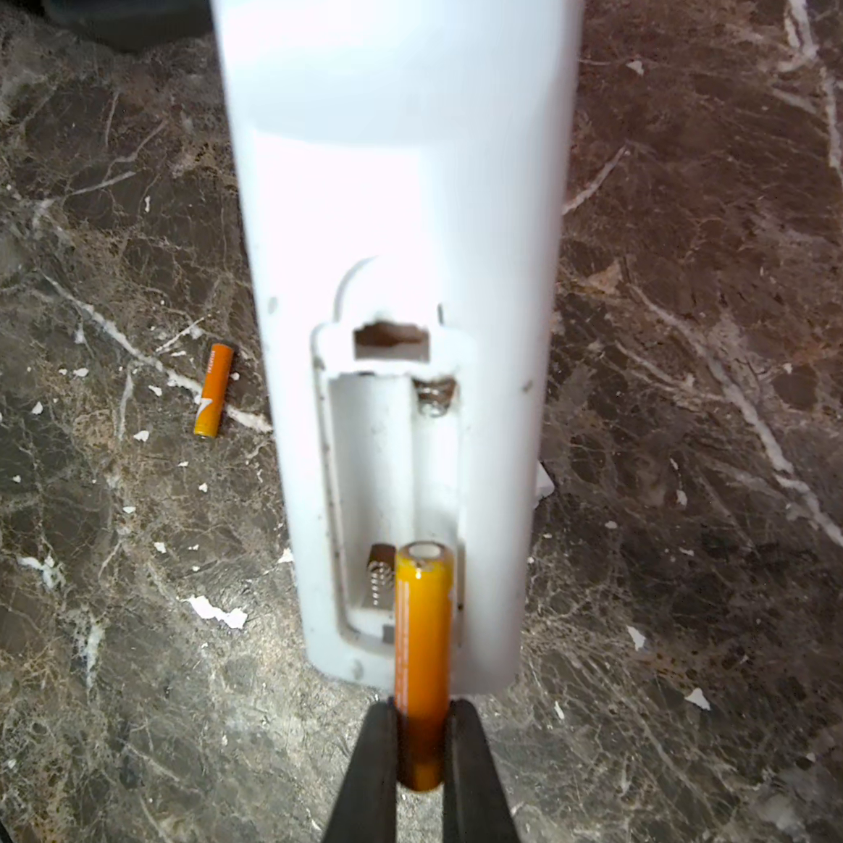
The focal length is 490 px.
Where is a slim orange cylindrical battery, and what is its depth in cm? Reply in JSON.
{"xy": [423, 559], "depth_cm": 7.9}
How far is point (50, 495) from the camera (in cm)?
25.5
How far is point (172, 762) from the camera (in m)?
0.22
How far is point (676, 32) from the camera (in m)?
0.23
